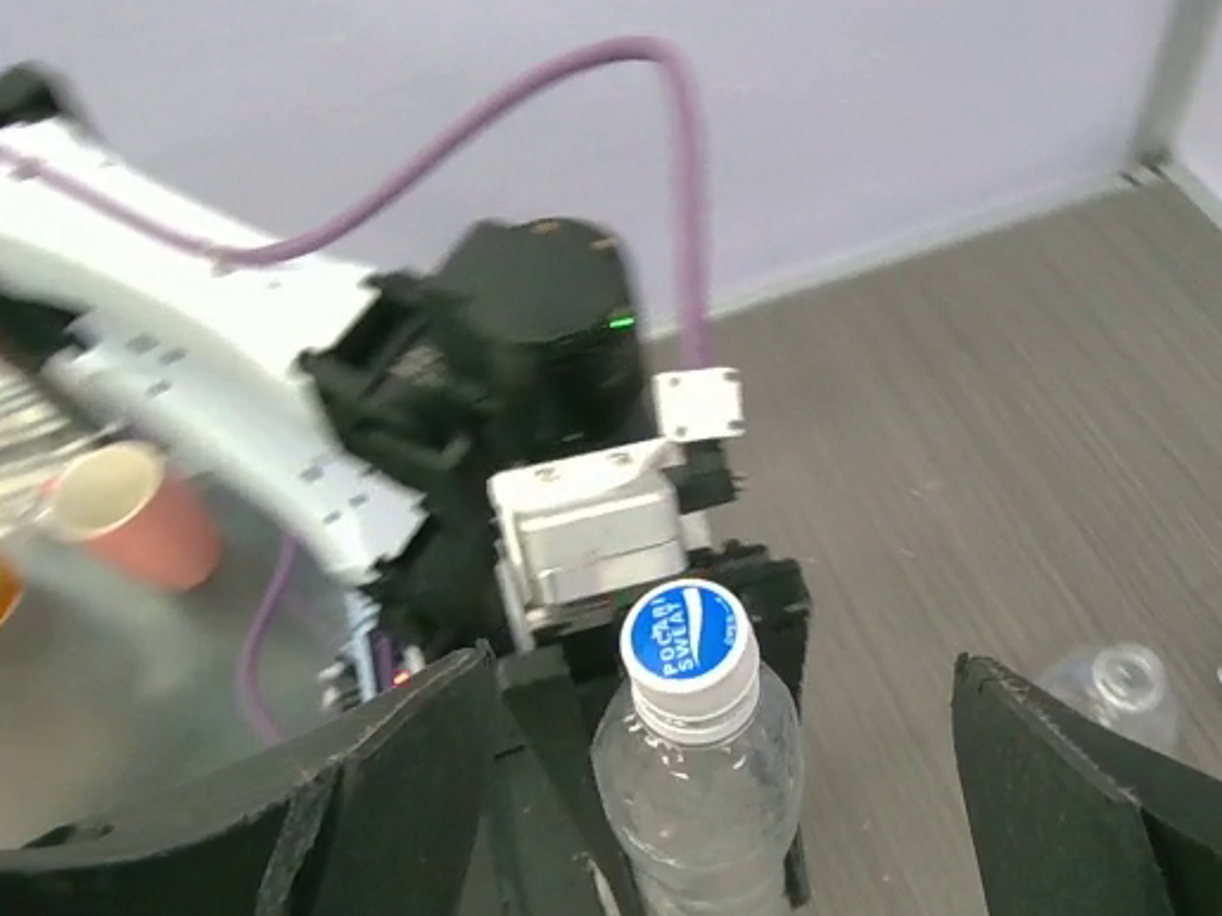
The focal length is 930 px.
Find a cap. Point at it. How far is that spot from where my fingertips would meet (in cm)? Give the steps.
Where the fingertips would meet: at (719, 666), depth ≈ 14.9 cm
Cap: at (689, 637), depth ≈ 20.3 cm
Ahead = object depth - fingertip depth = 20.3 - 14.9 = 5.4 cm
Right of the fingertips ≈ -0.8 cm
Down from the fingertips ≈ 0.0 cm
Distance = √(ahead² + right² + down²) = √(5.4² + (-0.8)² + 0.0²) = 5.5 cm
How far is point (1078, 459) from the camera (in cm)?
73.1
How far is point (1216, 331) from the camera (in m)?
0.786
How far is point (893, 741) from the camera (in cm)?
62.7
